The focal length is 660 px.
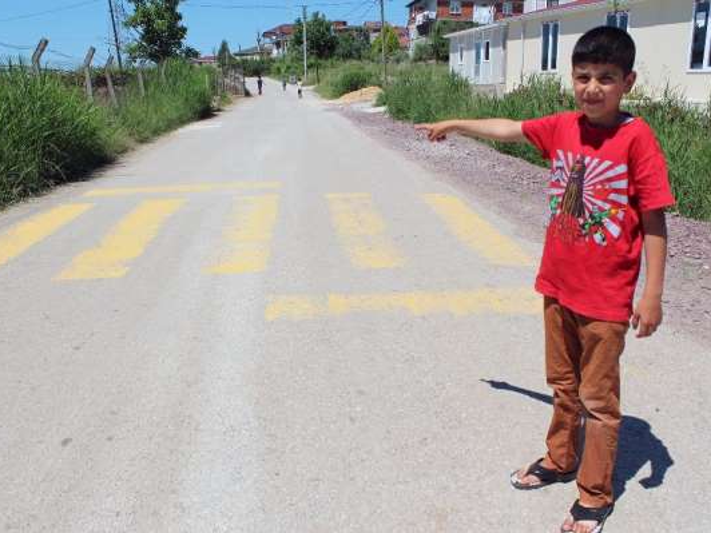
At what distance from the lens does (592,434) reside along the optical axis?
246 centimetres

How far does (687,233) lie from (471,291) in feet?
9.77

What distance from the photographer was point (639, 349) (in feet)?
13.3

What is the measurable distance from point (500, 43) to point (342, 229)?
104 feet

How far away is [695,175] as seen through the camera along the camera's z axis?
27.1ft

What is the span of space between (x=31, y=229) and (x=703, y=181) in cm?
808

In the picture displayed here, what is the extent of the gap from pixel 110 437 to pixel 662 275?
2575 millimetres

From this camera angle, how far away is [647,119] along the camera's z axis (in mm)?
10520

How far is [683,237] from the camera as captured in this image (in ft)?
21.7

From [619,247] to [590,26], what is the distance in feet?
88.3

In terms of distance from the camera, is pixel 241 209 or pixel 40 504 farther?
pixel 241 209

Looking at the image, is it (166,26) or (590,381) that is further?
(166,26)

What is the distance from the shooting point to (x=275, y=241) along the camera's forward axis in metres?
6.90

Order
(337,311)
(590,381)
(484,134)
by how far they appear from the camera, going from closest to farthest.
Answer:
(590,381) → (484,134) → (337,311)

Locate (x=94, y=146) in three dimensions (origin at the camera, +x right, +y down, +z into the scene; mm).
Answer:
(-5153, -2373, 13202)

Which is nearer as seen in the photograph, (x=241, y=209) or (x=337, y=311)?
(x=337, y=311)

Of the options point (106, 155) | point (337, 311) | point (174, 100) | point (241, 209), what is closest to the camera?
point (337, 311)

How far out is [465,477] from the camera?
111 inches

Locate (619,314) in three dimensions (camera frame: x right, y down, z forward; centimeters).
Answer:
(94, 17, 234)

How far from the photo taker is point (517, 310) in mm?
4802

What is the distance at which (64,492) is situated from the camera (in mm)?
2827

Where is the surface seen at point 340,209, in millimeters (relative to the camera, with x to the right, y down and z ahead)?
(-192, -721, 8348)

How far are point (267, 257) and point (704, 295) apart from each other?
373 cm
